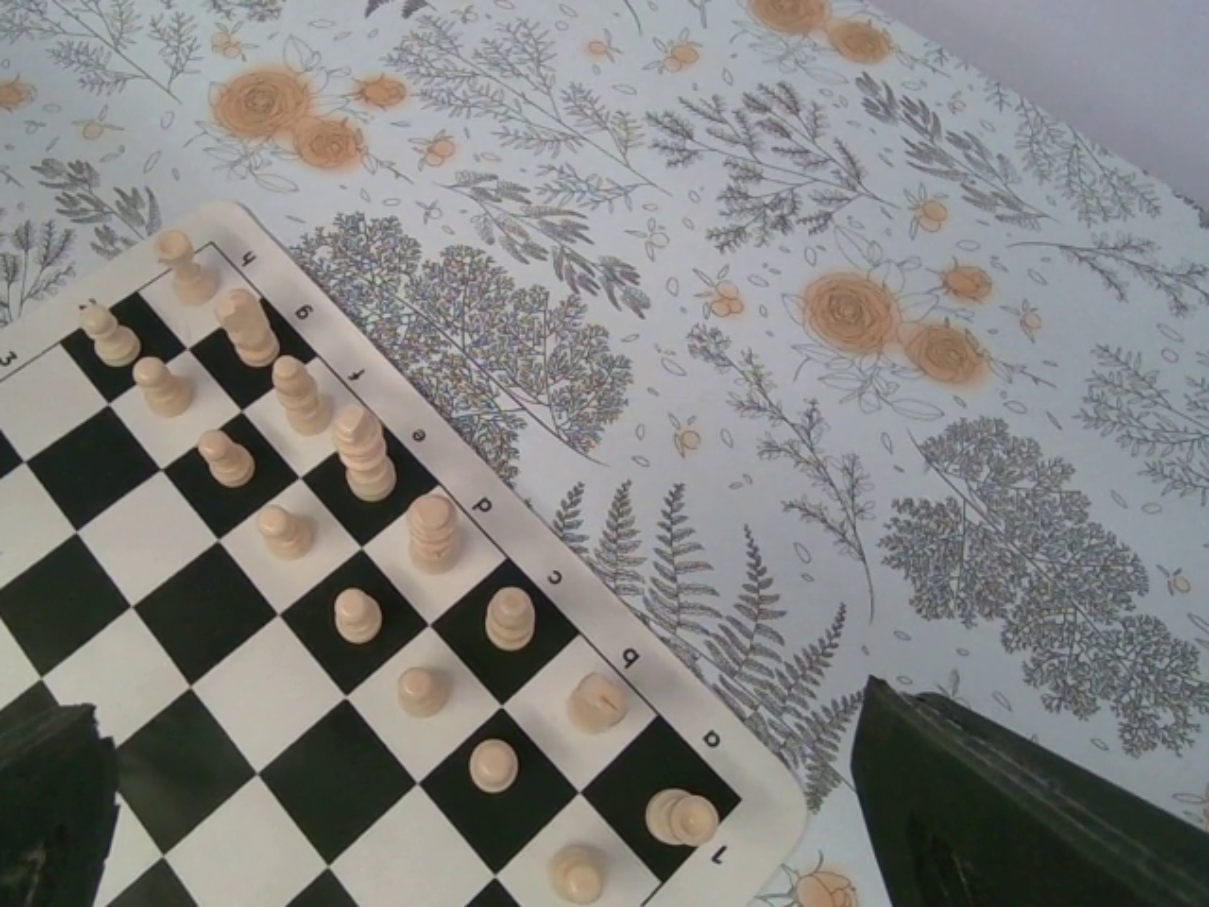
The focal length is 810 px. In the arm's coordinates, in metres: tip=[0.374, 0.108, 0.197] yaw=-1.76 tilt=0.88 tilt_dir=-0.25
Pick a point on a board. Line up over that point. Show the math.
Board: pixel (0, 562)
Where the gripper would land: (475, 802)
Offset right in the image ~ -0.172 m
Offset up in the image ~ 0.079 m
Image right, in the arm's axes = (cos(yaw), sin(yaw)) = (cos(-1.76), sin(-1.76)) = (-0.188, -0.982)
Image up, in the arm's axes = (-sin(yaw), cos(yaw)) = (0.982, -0.188)
Move = offset right * image right + offset up * image up = -0.172 * (-0.188, -0.982) + 0.079 * (0.982, -0.188) = (0.110, 0.154) m
Target = tip + move = (0.374, 0.108) + (0.110, 0.154) = (0.484, 0.262) m
Distance to move = sqrt(0.110**2 + 0.154**2) = 0.189 m
Already lined up (within 0.02 m)? 0.189 >= 0.02, so no
